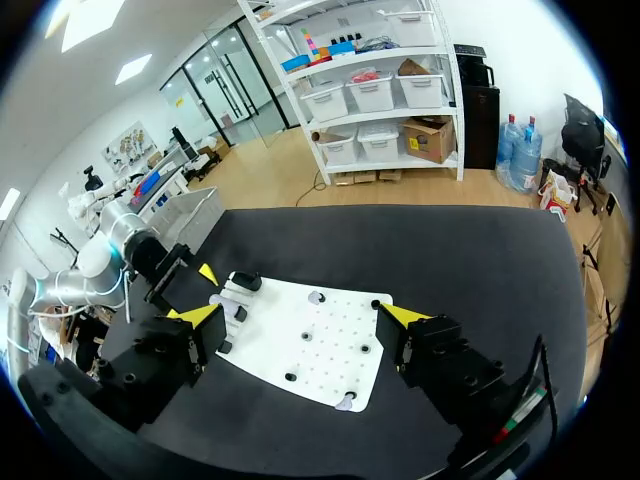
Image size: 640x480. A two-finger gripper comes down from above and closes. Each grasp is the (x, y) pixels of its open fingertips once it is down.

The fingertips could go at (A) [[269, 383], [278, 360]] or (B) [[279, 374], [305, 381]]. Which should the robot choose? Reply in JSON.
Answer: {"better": "B", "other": "misses"}

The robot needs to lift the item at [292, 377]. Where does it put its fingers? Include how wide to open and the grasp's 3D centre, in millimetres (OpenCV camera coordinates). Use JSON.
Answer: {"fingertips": [[287, 388], [296, 366]], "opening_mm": 32, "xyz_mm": [-20, 184, 224]}

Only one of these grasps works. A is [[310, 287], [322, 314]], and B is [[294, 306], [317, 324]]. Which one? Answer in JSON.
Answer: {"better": "A", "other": "misses"}

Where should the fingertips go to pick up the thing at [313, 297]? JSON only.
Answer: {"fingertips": [[306, 292], [330, 308]]}

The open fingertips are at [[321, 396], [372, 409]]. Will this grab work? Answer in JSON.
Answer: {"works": true}

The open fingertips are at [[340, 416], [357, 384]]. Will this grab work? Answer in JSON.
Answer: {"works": true}

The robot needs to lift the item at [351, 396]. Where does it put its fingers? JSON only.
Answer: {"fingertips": [[327, 395], [367, 409]]}

